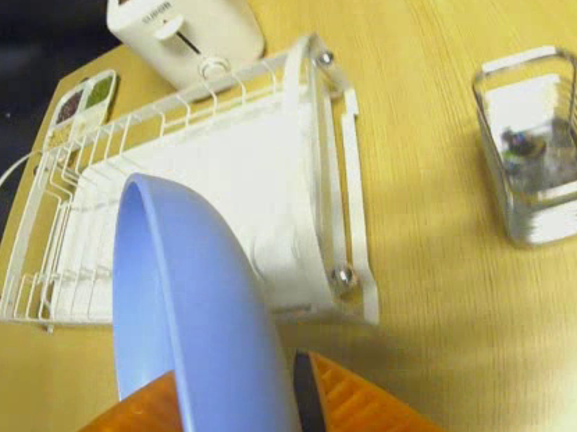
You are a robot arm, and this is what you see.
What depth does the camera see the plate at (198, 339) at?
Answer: 0.095 m.
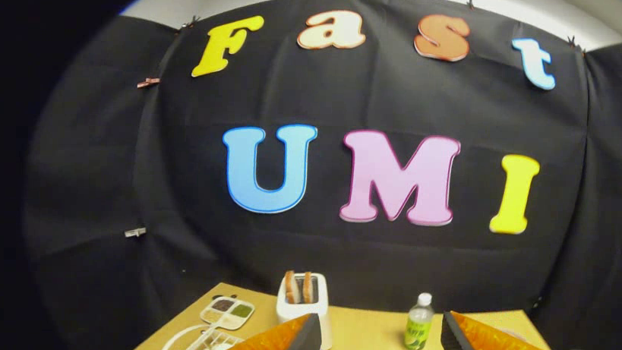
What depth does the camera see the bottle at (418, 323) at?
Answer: 0.415 m.
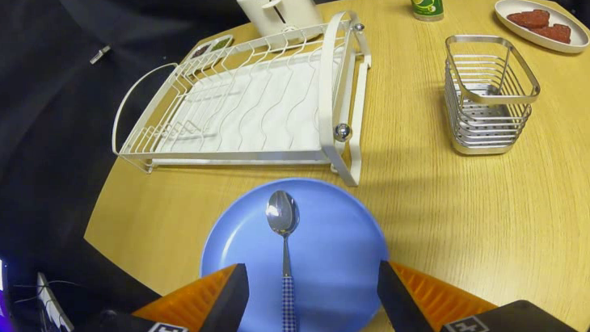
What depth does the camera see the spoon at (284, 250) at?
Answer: 0.258 m.
